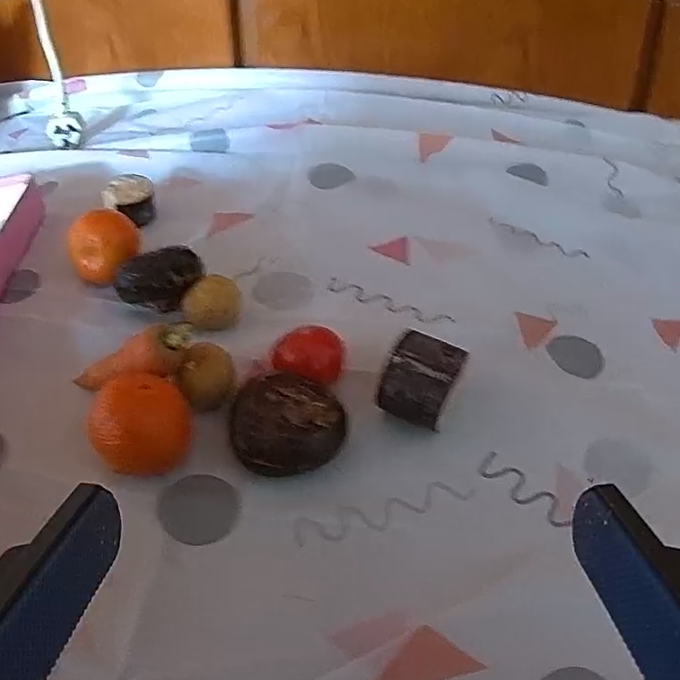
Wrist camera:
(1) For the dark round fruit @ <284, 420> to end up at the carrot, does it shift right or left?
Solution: left
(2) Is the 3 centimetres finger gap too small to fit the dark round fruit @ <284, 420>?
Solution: yes
